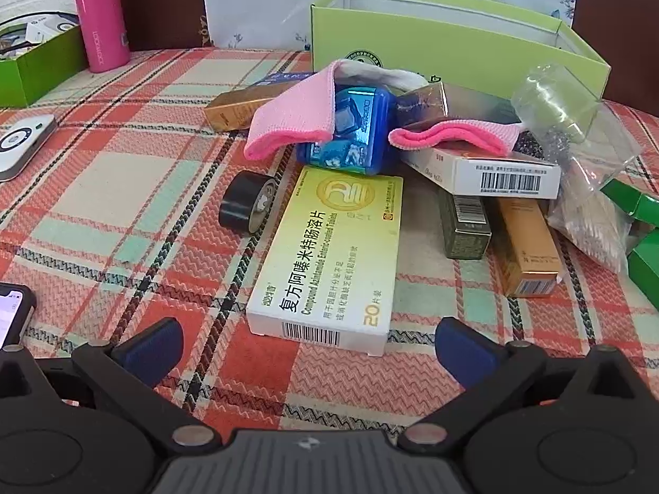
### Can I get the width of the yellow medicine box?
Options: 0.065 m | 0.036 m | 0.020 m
0.065 m

